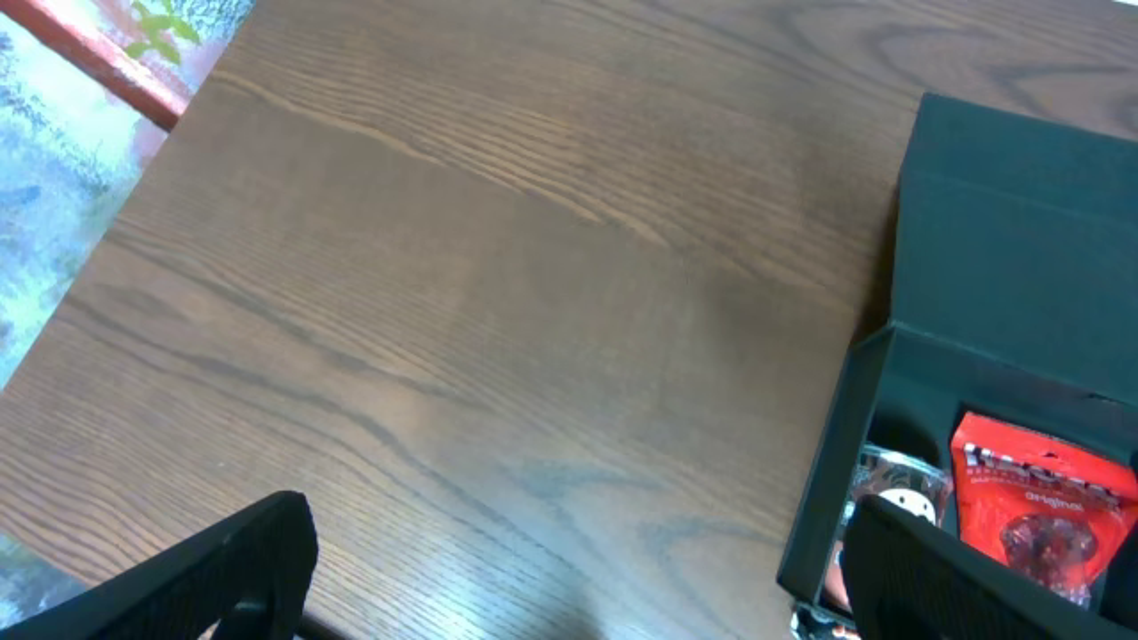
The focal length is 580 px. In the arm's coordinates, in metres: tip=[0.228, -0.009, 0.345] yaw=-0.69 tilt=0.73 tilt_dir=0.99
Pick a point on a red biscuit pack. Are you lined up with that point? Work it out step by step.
Red biscuit pack: at (1044, 496)
Where the gripper would land if it went straight down: (616, 492)
Error right in the image ≈ 0.276 m
Error up in the image ≈ -0.001 m
Image right, in the arm's axes = (cos(yaw), sin(yaw)) = (cos(-0.69), sin(-0.69)) = (0.771, -0.637)
Image up, in the arm's axes = (-sin(yaw), cos(yaw)) = (0.637, 0.771)
Move = error right * image right + error up * image up = 0.276 * (0.771, -0.637) + (-0.001) * (0.637, 0.771) = (0.212, -0.177) m
Goal = tip + move = (0.228, -0.009) + (0.212, -0.177) = (0.440, -0.186) m
Distance to move = sqrt(0.212^2 + (-0.177)^2) = 0.276 m
Lined up (within 0.02 m)? 0.276 >= 0.02, so no
